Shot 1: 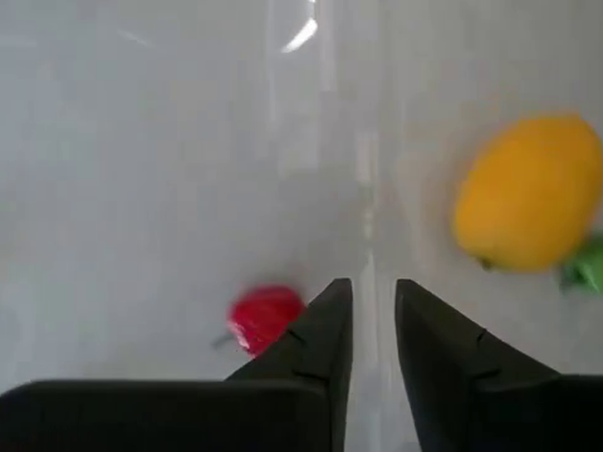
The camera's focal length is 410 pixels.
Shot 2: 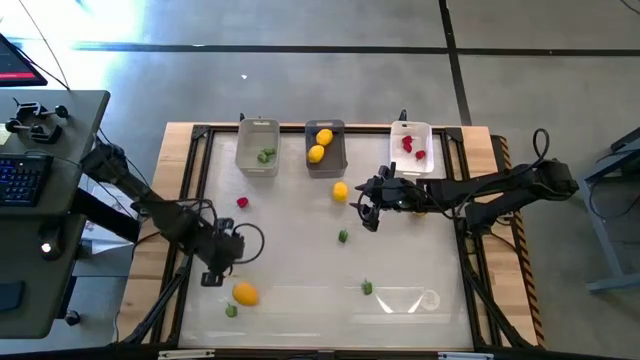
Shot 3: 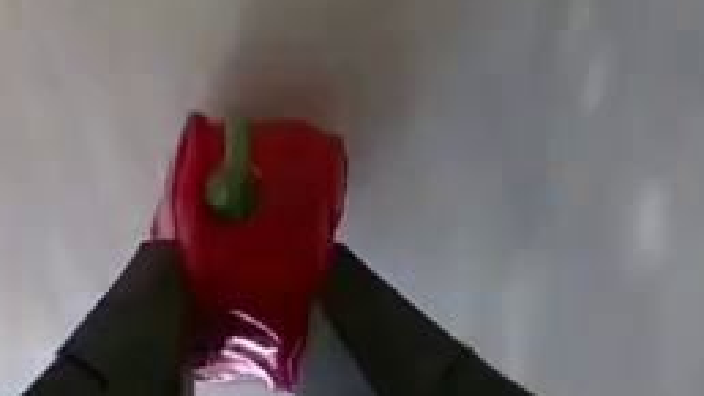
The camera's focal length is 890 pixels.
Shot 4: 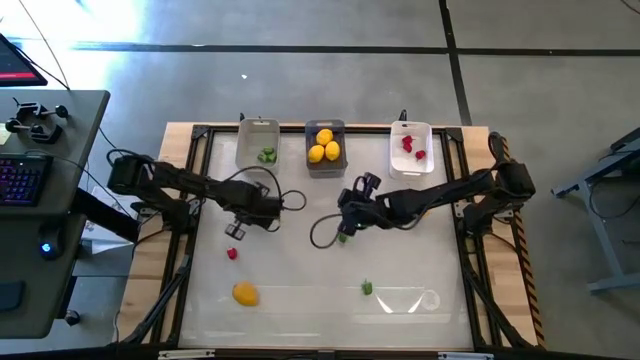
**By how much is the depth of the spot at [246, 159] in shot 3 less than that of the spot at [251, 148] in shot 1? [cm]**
10.7 cm

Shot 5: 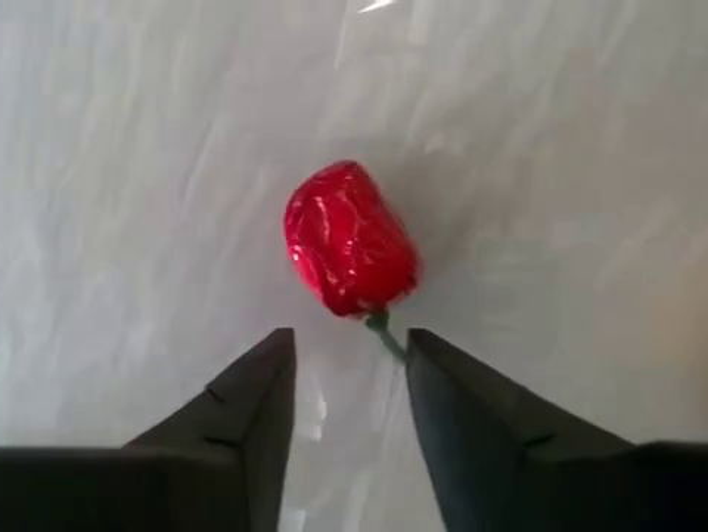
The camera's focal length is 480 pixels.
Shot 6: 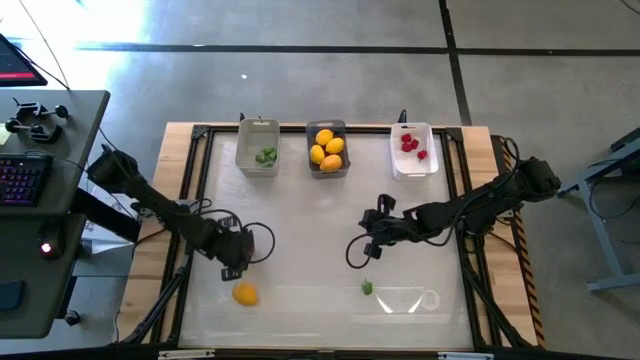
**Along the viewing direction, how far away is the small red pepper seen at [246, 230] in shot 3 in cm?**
9.7 cm

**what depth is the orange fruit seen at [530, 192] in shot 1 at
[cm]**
15.6 cm

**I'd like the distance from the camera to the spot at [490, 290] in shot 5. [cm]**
13.2 cm

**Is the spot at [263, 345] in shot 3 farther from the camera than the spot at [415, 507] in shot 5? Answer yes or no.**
No

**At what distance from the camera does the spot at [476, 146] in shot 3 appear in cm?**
12.0 cm

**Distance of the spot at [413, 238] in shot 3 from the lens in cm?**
12.8 cm

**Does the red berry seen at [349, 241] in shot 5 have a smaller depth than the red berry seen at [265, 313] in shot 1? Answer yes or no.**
Yes

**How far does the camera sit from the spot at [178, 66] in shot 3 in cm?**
11.2 cm

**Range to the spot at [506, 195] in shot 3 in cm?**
12.4 cm

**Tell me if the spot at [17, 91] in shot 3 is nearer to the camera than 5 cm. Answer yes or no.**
No

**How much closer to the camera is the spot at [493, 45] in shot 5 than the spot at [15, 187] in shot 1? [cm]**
8.7 cm

